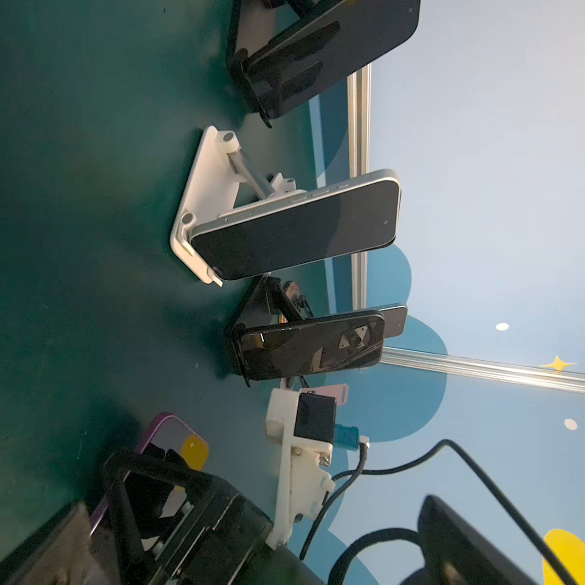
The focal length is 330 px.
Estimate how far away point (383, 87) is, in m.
0.494
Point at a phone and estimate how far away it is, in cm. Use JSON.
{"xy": [279, 232], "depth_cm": 23.5}
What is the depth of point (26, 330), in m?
0.155
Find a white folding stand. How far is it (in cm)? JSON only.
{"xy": [220, 169], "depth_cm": 27.4}
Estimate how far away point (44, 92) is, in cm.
15.0
